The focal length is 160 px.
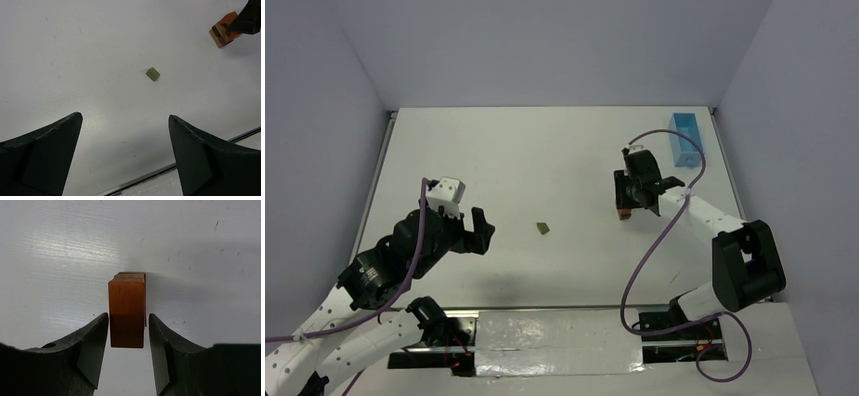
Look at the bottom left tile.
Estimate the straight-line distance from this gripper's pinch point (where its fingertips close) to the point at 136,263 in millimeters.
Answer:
77

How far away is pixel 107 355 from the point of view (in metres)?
0.229

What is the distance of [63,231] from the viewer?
0.629 ft

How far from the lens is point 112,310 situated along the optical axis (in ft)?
0.441

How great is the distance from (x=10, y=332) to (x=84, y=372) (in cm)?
21.0

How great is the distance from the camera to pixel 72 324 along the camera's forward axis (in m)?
0.220

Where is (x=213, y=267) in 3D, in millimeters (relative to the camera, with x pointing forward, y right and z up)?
(194, 97, 35)

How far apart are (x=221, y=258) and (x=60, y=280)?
0.202 metres

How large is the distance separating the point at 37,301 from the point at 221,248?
0.244 meters

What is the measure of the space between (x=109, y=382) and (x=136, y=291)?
0.175 m

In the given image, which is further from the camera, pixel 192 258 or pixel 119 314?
pixel 192 258

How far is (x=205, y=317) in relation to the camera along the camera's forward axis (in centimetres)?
20.9

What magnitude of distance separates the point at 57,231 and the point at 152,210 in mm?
117

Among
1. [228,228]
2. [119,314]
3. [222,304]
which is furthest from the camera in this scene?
[222,304]

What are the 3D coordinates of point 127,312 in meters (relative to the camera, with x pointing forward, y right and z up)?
(0.134, -0.006, -0.013)

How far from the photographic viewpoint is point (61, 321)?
219 mm

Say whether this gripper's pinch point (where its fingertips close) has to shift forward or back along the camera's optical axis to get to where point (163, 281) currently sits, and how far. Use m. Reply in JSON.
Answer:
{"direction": "forward", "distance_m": 0.052}

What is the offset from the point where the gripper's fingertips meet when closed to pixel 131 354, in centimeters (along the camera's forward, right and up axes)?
(7.7, 0.2, -6.2)

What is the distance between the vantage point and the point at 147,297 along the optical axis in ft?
0.677

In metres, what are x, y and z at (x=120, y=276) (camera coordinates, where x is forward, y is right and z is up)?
(0.157, -0.014, 0.020)

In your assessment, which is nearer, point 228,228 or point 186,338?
point 228,228

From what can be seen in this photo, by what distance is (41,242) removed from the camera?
19.6 centimetres

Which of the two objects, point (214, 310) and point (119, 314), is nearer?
point (119, 314)

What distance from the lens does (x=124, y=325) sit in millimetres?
136

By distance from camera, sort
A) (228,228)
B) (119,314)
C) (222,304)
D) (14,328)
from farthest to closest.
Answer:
(14,328)
(222,304)
(228,228)
(119,314)

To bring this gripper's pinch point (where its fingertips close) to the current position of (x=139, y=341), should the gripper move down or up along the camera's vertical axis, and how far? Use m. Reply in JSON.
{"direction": "down", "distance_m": 0.020}

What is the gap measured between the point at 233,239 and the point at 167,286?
0.305 feet
